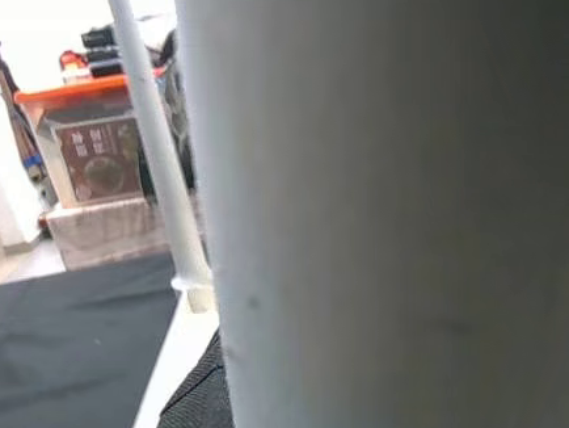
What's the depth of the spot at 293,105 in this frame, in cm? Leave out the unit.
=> 4.2
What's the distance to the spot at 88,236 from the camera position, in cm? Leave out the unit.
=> 125.1
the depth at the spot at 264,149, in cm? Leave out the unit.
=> 4.5
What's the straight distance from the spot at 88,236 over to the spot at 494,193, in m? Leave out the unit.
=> 1.301
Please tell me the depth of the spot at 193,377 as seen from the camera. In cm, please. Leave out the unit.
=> 8.0
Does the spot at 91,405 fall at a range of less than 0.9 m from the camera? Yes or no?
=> yes
